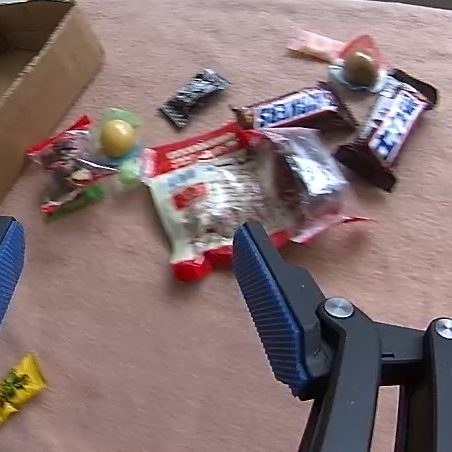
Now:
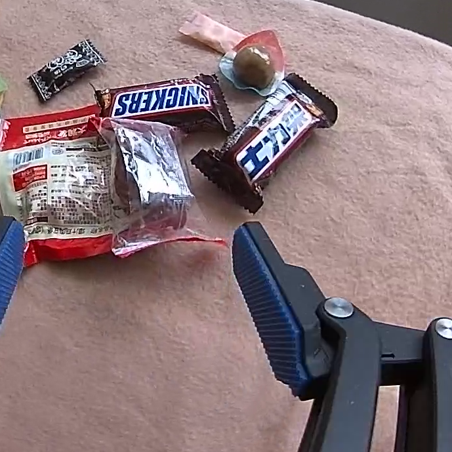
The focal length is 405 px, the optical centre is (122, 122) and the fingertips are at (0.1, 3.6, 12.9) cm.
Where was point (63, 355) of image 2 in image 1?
[249, 349]
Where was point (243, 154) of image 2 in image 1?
[375, 143]
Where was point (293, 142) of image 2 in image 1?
[411, 126]
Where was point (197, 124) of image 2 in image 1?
[328, 125]
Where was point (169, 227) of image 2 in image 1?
[328, 215]
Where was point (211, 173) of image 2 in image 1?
[351, 163]
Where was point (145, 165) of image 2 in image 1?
[306, 163]
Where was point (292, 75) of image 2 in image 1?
[394, 70]
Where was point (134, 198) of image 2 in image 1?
[302, 194]
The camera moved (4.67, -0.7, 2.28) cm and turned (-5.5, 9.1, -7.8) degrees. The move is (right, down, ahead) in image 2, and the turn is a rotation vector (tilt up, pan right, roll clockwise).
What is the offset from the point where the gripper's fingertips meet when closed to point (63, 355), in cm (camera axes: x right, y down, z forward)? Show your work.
In image 1: (249, 349)
Lens distortion: too large to triangulate
Estimated depth ≈ 16.1 cm
Right of the camera ≈ -2.7 cm
Down from the camera ≈ 10.6 cm
From the fingertips = (right, down, depth) - fingertips = (-2.7, 10.6, 16.1) - (0.1, 3.6, 12.9) = (-2.8, 7.0, 3.2) cm
Would closing now pinch that exact spot? no
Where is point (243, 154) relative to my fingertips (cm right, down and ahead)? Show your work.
In image 1: (375, 143)
Lens distortion: too large to triangulate
Estimated depth ≈ 18.4 cm
Right of the camera = (x - centre x) · depth / focal length = (243 - 122) · 18.4 / 405 = 5.5 cm
Down from the camera = (y - centre y) · depth / focal length = (154 - 122) · 18.4 / 405 = 1.5 cm
From the fingertips = (right, down, depth) - fingertips = (5.5, 1.5, 18.4) - (0.1, 3.6, 12.9) = (5.4, -2.1, 5.5) cm
Would closing now pinch that exact spot? no
